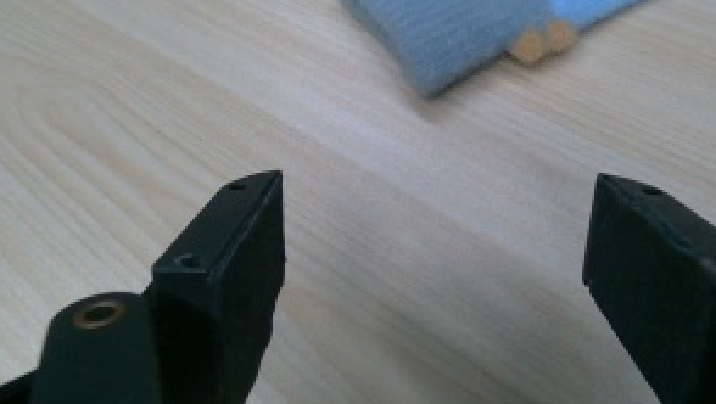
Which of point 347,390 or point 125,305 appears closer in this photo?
point 125,305

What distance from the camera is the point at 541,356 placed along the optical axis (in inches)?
4.56

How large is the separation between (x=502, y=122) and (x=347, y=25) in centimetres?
6.1

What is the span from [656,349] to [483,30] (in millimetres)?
96

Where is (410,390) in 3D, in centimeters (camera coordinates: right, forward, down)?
(1.2, 11.9, 4.1)

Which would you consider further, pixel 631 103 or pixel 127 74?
pixel 127 74

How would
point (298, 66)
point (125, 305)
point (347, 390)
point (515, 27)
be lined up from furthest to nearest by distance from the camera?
point (298, 66), point (515, 27), point (347, 390), point (125, 305)

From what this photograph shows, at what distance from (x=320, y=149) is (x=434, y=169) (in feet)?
0.108

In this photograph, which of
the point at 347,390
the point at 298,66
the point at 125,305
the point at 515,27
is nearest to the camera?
the point at 125,305

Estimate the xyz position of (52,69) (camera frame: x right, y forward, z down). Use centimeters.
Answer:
(-10.5, 18.4, -4.6)

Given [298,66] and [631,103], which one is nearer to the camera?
[631,103]

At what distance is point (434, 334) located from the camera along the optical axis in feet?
0.402

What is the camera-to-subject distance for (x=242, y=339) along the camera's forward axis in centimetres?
7.6

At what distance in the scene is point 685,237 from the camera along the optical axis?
7.1 cm

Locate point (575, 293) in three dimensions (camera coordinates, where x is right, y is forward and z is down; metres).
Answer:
(0.050, 0.120, 0.021)

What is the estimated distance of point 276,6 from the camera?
0.177 m

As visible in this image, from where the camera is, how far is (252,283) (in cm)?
8.0

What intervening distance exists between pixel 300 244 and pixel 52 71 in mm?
116

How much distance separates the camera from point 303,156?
15.0 centimetres

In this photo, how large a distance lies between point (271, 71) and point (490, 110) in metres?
0.069

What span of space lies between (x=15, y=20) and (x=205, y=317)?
7.46 inches

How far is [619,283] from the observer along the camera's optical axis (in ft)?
0.281

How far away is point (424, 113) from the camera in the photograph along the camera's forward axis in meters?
0.148
